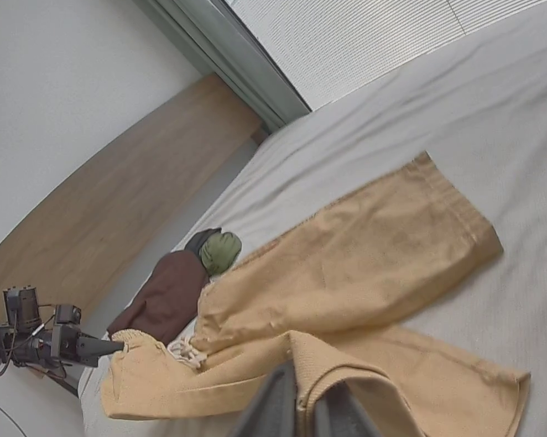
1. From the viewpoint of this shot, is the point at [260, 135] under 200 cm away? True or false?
true
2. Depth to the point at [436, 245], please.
roughly 26.6 cm
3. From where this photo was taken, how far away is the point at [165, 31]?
roughly 133.1 cm
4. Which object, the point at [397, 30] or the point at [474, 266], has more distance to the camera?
the point at [397, 30]
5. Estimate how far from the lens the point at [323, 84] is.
roughly 130.8 cm
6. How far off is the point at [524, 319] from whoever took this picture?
roughly 15.9 cm
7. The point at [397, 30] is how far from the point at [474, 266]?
roughly 114.9 cm
